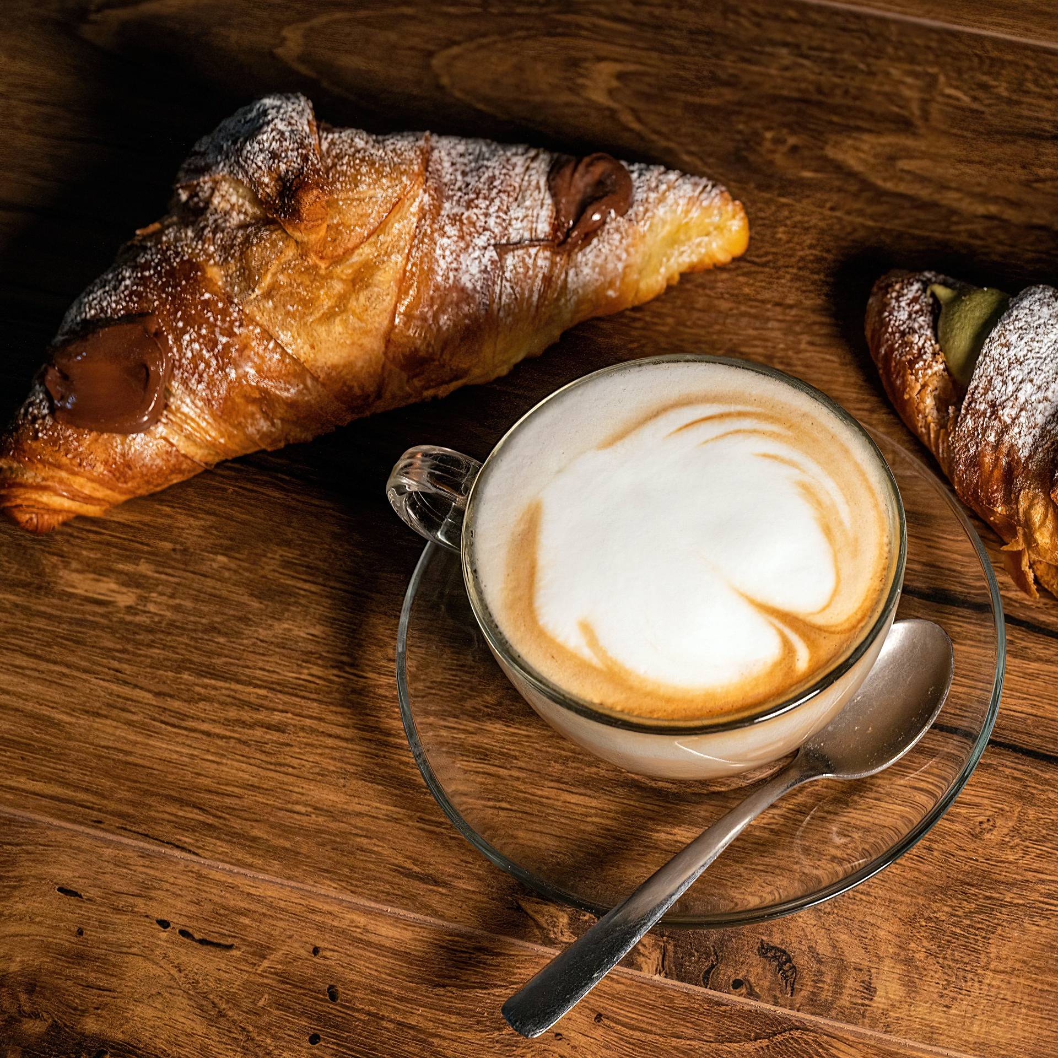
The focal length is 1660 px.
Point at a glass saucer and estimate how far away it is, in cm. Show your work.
Pixel: (655, 819)
Endpoints: (431, 789), (998, 705)
Size in the image = sqrt((998 - 431)**2 + (789 - 705)**2) = 573 px
True size ~ 13.7 cm
Distance from the camera = focal length * true size / size in the image = 1660 * 13.7 / 573 = 39.7 cm
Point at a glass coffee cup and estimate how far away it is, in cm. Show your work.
Pixel: (582, 715)
Endpoints: (413, 449), (836, 711)
Size in the image = sqrt((836 - 413)**2 + (711 - 449)**2) = 498 px
True size ~ 10.7 cm
Distance from the camera = focal length * true size / size in the image = 1660 * 10.7 / 498 = 35.7 cm
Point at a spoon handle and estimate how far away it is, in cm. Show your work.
Pixel: (637, 914)
Endpoints: (512, 1026), (808, 760)
Size in the image = sqrt((808 - 512)**2 + (1026 - 760)**2) = 398 px
True size ~ 8.9 cm
Distance from the camera = focal length * true size / size in the image = 1660 * 8.9 / 398 = 37.1 cm
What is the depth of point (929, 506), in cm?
41.9
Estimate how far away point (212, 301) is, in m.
0.439
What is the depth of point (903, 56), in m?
0.508
